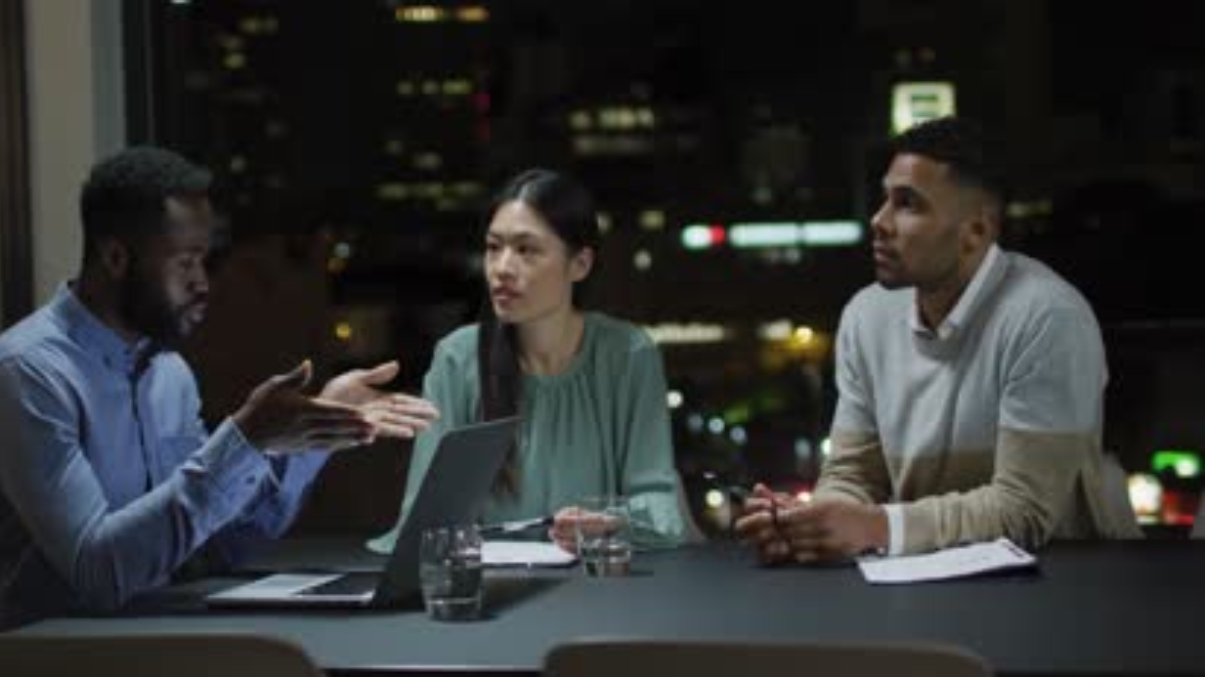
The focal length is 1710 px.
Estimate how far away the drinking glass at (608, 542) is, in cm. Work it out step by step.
Opposite edges: (604, 496), (604, 576)
Real span parallel to the image plane ≈ 12.5 cm
Apparent span = 576 − 496 = 80 px
Depth = focal length × real span / apparent span = 1710 × 12.5 / 80 = 267.2 cm
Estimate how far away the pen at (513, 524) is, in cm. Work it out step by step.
Opposite edges: (481, 530), (553, 520)
Real span parallel to the image plane ≈ 12.7 cm
Apparent span = √((553 − 481)² + (530 − 520)²) = 73 px
Depth = focal length × real span / apparent span = 1710 × 12.7 / 73 = 297.5 cm
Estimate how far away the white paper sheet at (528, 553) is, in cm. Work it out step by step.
Opposite edges: (481, 554), (575, 556)
Real span parallel to the image plane ≈ 15.4 cm
Apparent span = √((575 − 481)² + (556 − 554)²) = 94 px
Depth = focal length × real span / apparent span = 1710 × 15.4 / 94 = 280.1 cm
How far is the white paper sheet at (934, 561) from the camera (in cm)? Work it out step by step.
Opposite edges: (861, 575), (1029, 552)
Real span parallel to the image plane ≈ 24.8 cm
Apparent span = √((1029 − 861)² + (575 − 552)²) = 170 px
Depth = focal length × real span / apparent span = 1710 × 24.8 / 170 = 249.5 cm
